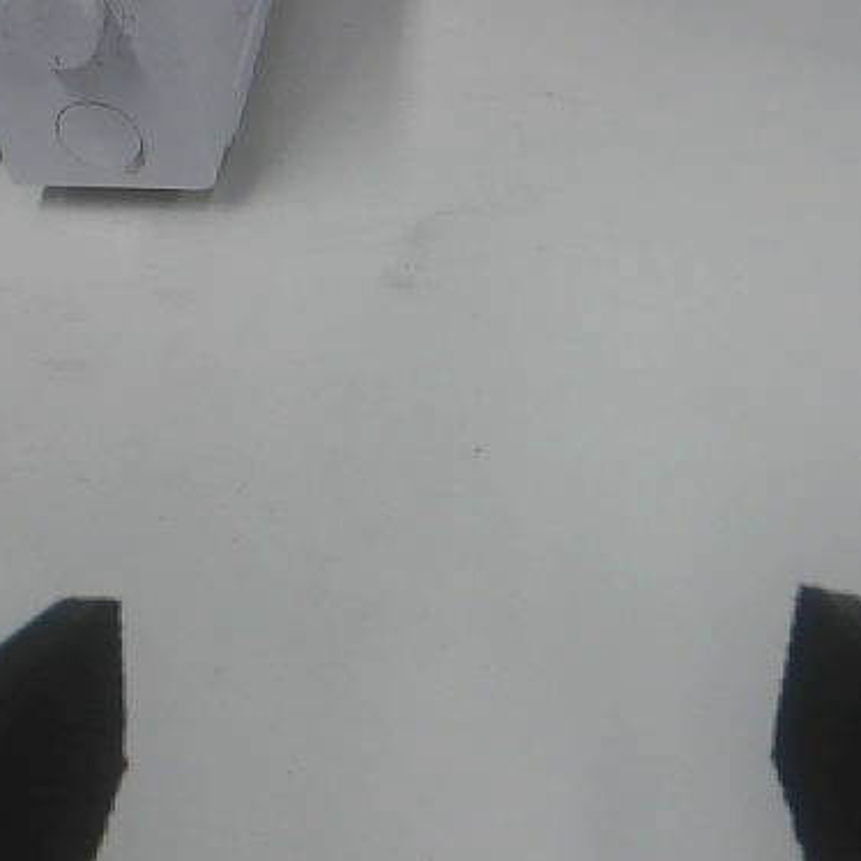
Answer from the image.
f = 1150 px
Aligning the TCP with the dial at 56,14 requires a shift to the left.
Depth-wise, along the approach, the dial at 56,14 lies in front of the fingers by 362mm.
